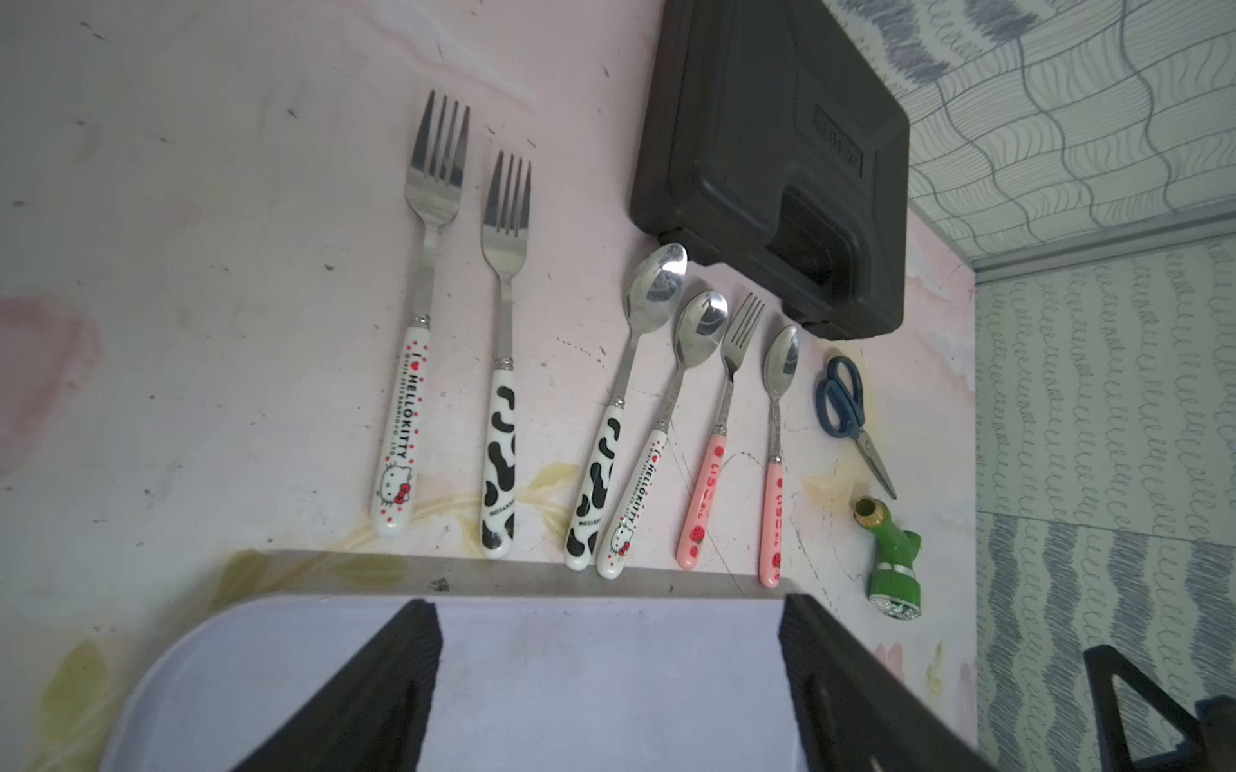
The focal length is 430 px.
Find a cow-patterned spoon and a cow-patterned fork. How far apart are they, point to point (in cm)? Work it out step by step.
Cow-patterned spoon: at (654, 291), depth ≈ 26.2 cm
Cow-patterned fork: at (504, 231), depth ≈ 22.5 cm
Offset across the image ≈ 8.4 cm
Depth offset = 26.2 − 22.5 = 3.7 cm
Straight-line distance = √(offset across the image² + depth offset²) = √(8.4² + 3.7²) = 9.2 cm
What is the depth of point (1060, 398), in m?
0.596
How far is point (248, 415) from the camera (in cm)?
16.3
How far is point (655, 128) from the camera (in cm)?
26.1
